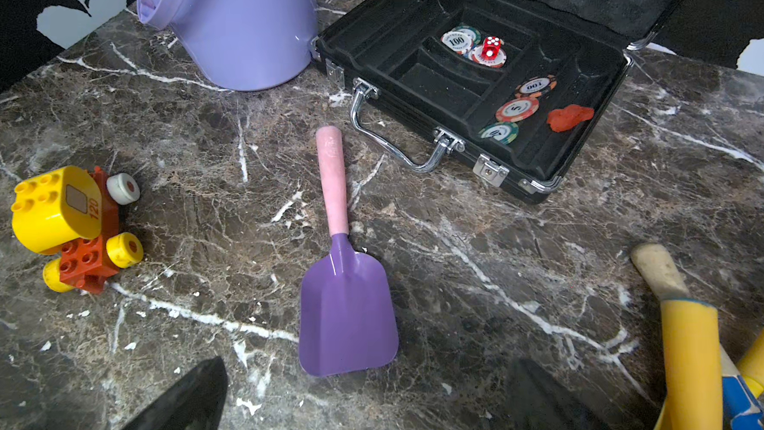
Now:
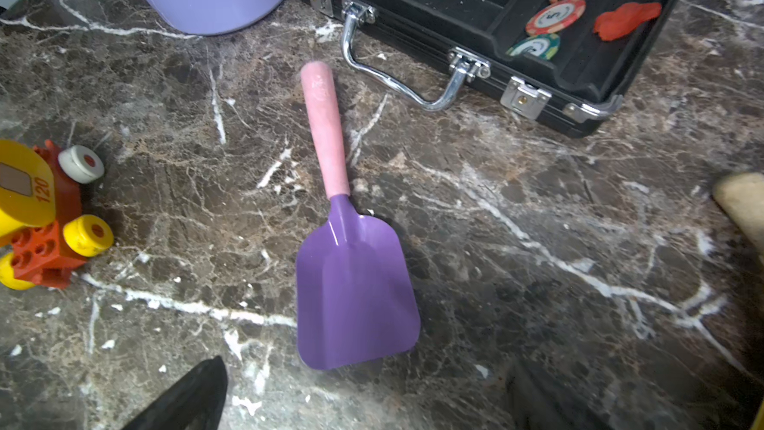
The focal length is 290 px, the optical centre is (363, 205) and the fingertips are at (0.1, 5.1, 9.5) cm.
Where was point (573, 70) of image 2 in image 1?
[529, 151]
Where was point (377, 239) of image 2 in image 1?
[368, 273]
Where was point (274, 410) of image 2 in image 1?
[272, 412]
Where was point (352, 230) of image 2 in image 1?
[348, 263]
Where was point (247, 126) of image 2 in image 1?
[266, 169]
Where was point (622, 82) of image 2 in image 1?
[562, 166]
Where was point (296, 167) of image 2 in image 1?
[305, 207]
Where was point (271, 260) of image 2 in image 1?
[278, 283]
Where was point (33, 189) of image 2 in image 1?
[88, 208]
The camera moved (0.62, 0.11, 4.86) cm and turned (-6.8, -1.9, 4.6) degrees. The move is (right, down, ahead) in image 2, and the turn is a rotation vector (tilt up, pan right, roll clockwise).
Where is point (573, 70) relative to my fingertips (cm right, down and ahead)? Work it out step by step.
Match in image 1: (529, 151)
Lens distortion: small
Corrected for the turn = (529, 151) rotated by (6.8, 1.9, -4.6) degrees = (541, 98)
Disparity in x = 541 - 573 = -32 px
Pixels from centre = 541 - 363 = 178 px
Depth = (focal length * move right - pixels from centre * move ahead) / disparity = (290 * 0.62 - 178 * 4.86) / (-32) = (179.8 - 865.08) / (-32) = -685.28 / (-32) = 21.4 cm
Right of the camera ~ 15.5 cm
Down from the camera ~ -9.3 cm
From the fingertips = (right, down, depth) - fingertips = (15.5, -9.3, 21.4) - (0.1, 5.1, 9.5) = (15.4, -14.4, 11.9) cm
Between the fingers? no
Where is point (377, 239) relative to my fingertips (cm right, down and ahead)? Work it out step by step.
Match in image 1: (368, 273)
Lens distortion: small
Corrected for the turn = (368, 273) rotated by (6.8, 1.9, -4.6) degrees = (381, 237)
Disparity in x = 381 - 377 = 4 px, too small to triangulate
Depth by eye ~ 19.9 cm
Right of the camera = (x - centre x) * depth / focal length = (377 - 363) * 19.9 / 290 = 1.0 cm
Down from the camera = (y - centre y) * depth / focal length = (239 - 205) * 19.9 / 290 = 2.3 cm
From the fingertips = (right, down, depth) - fingertips = (1.0, 2.3, 19.9) - (0.1, 5.1, 9.5) = (0.9, -2.8, 10.4) cm
Between the fingers? no
